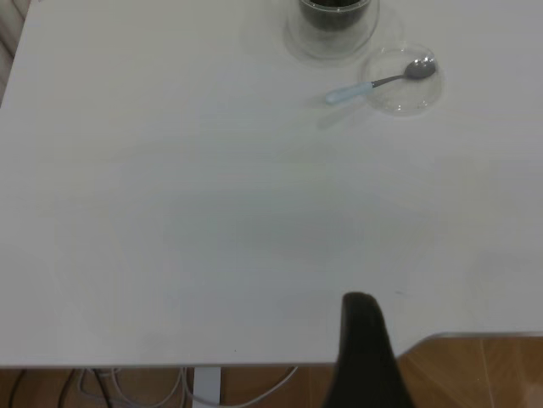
sensor-to-point (88, 340) distance	472 millimeters
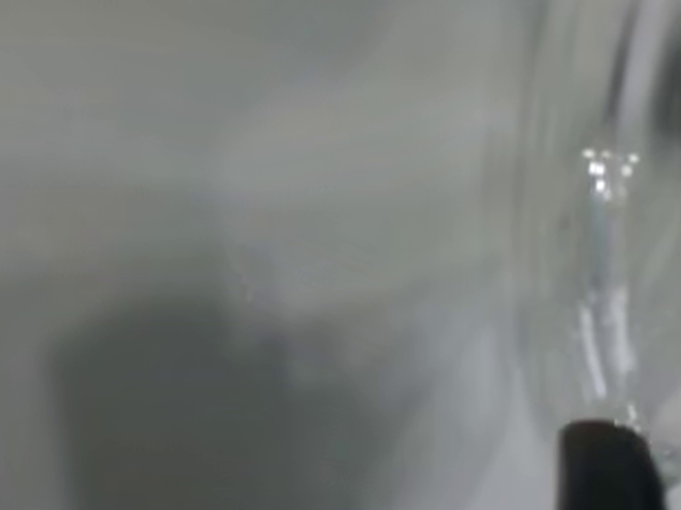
sensor-to-point (105, 466) distance	103 millimeters
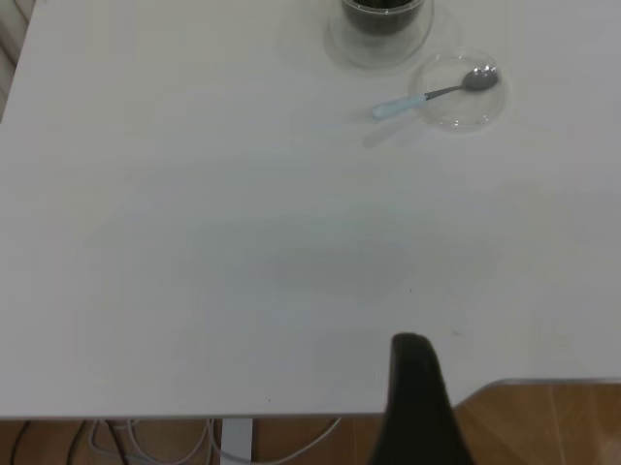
sensor-to-spoon at pixel (432, 94) distance	574 millimeters
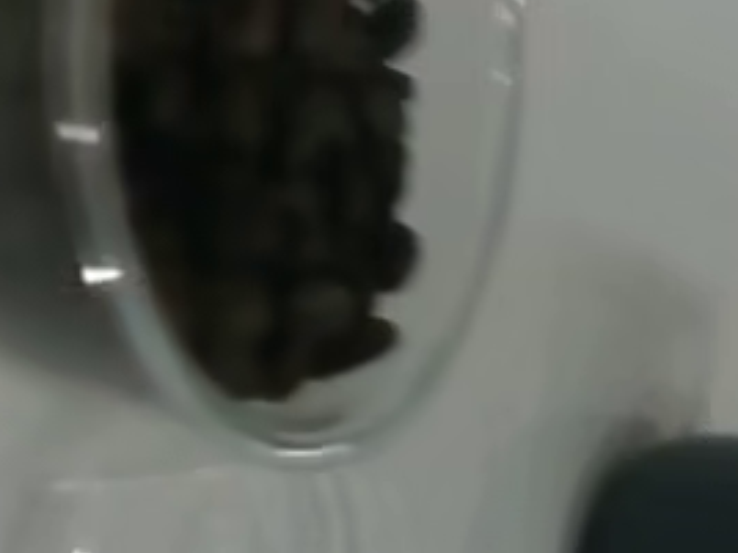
sensor-to-point (6, 372) distance	265 millimeters
